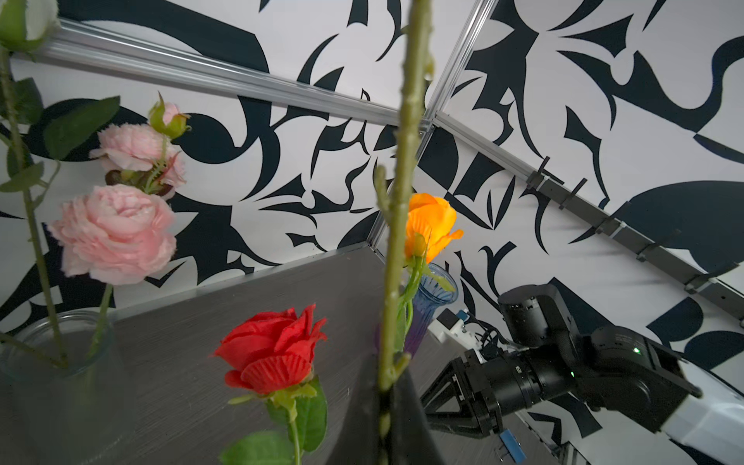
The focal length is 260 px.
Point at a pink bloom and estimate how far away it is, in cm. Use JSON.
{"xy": [112, 233], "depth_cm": 19.3}
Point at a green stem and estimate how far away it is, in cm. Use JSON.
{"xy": [102, 323], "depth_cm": 26.0}
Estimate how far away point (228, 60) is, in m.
0.370
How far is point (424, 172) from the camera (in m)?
0.793
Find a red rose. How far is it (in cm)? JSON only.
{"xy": [267, 347], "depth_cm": 18.0}
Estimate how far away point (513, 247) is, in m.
0.654
